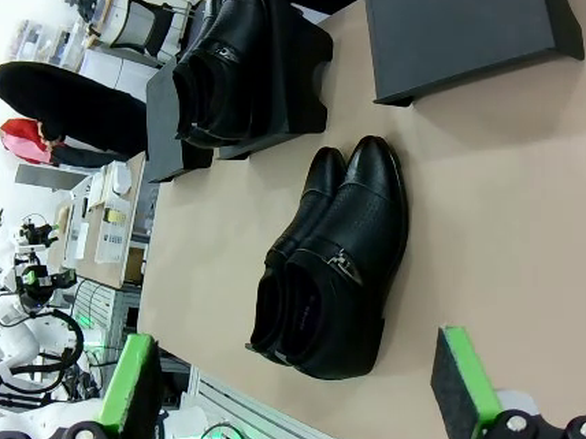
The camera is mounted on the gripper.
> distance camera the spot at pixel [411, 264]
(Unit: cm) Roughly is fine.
51 centimeters
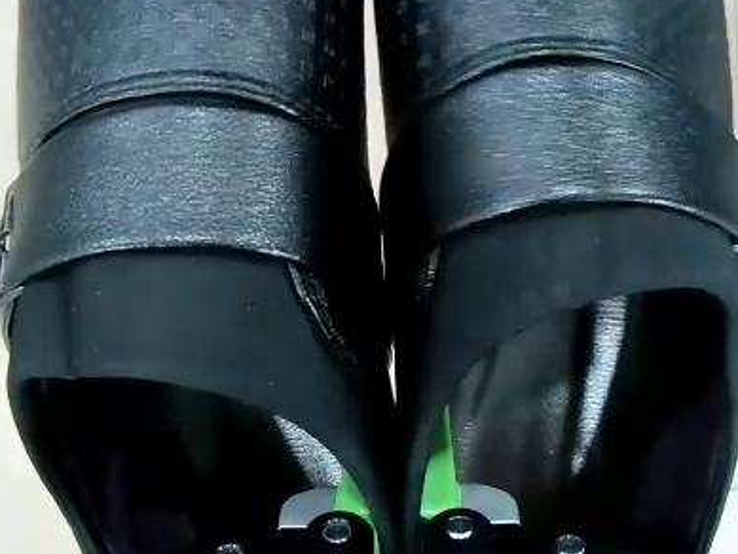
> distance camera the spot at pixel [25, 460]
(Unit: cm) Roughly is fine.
32 centimeters
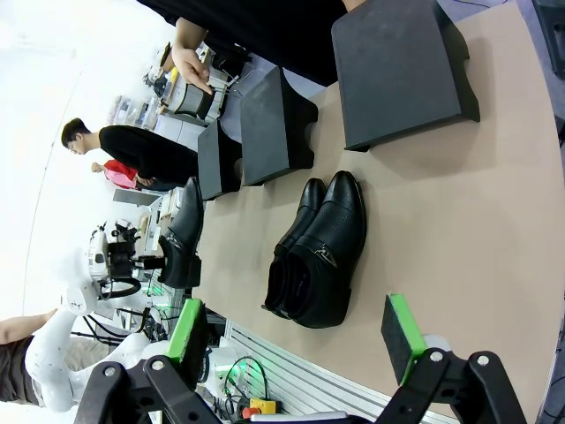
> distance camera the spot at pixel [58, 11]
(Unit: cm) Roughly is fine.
353 centimeters
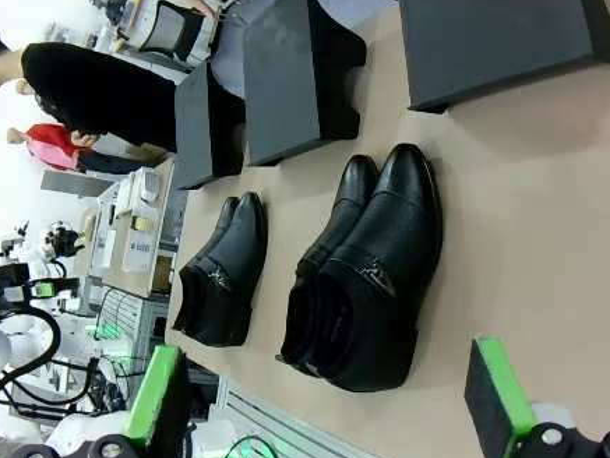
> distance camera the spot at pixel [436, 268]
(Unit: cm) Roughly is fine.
52 centimeters
